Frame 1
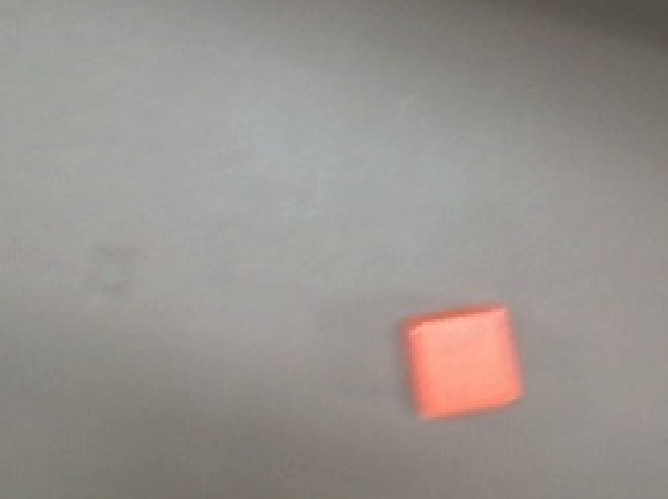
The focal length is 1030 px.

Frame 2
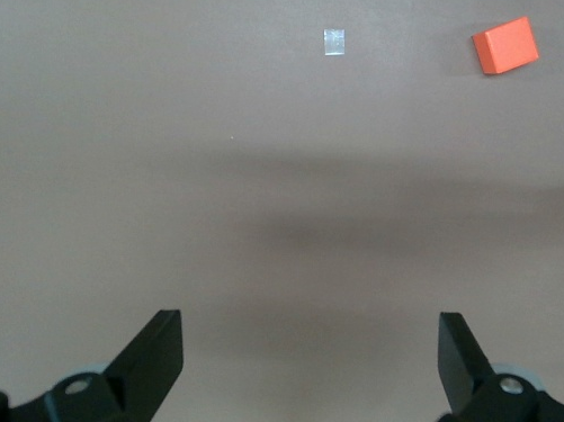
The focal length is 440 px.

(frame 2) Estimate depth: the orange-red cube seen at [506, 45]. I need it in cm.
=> 48.2 centimeters
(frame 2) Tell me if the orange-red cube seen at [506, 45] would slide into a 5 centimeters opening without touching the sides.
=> nope
